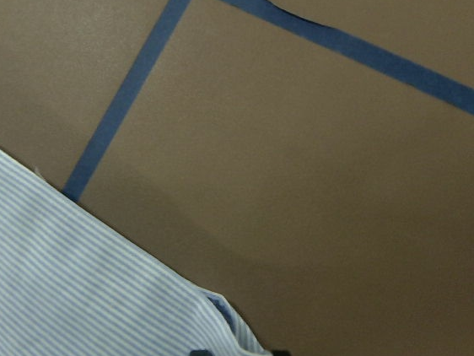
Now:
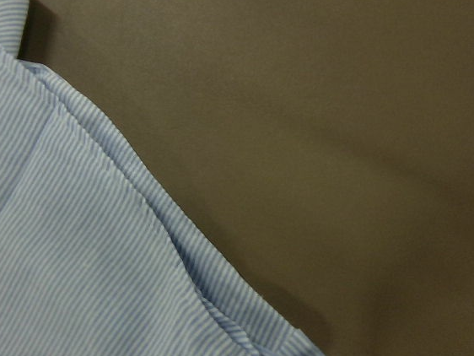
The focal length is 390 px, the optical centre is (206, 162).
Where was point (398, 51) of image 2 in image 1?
out of view
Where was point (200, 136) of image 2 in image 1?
out of view
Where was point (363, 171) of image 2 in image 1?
out of view
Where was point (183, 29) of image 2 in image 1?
out of view
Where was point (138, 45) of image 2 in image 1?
out of view
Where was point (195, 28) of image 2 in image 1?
out of view
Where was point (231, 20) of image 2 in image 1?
out of view
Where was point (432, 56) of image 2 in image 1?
out of view
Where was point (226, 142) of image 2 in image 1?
out of view
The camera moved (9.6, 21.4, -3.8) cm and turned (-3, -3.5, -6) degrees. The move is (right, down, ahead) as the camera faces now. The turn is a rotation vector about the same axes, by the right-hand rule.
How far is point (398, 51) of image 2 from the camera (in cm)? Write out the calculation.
Match in image 1: out of view, so can't triangulate
Depth by eye ~ 15.8 cm
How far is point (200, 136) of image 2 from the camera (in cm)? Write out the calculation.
Match in image 1: out of view, so can't triangulate
Depth by eye ~ 17.5 cm
